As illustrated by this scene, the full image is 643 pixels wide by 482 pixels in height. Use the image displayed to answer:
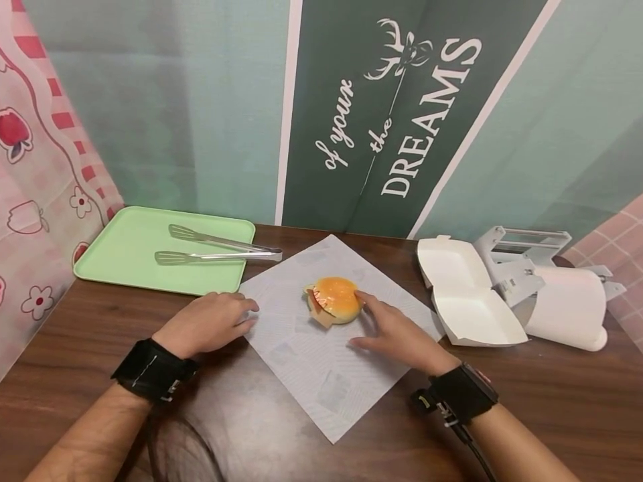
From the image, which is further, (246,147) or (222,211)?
(222,211)

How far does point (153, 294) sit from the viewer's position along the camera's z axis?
0.517 metres

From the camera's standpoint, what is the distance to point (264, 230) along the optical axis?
673 mm

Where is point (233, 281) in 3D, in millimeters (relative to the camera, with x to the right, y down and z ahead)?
(-163, 84, 556)

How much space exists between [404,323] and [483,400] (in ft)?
0.409

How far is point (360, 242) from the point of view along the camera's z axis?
2.308 ft

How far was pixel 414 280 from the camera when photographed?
2.109ft

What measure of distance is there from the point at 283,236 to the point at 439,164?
1.095 ft

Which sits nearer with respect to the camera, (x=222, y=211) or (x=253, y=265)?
(x=253, y=265)

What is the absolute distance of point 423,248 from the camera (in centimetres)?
65.8

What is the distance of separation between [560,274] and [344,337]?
14.10 inches

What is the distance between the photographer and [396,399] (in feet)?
1.528

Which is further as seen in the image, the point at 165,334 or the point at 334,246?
the point at 334,246

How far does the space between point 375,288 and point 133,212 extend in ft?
1.751

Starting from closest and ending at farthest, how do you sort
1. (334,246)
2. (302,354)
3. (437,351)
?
(437,351) → (302,354) → (334,246)

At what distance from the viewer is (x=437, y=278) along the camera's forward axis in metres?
0.618

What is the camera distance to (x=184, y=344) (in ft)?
1.126

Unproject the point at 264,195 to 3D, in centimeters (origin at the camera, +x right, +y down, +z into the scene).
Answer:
(-11.9, -10.5, 63.0)

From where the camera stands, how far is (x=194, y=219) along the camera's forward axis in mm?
638

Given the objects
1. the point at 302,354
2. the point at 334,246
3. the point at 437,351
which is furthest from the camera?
the point at 334,246

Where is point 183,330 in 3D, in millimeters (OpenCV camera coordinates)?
(-166, 120, 353)

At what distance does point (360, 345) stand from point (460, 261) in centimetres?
31.6

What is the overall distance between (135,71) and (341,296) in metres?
0.497
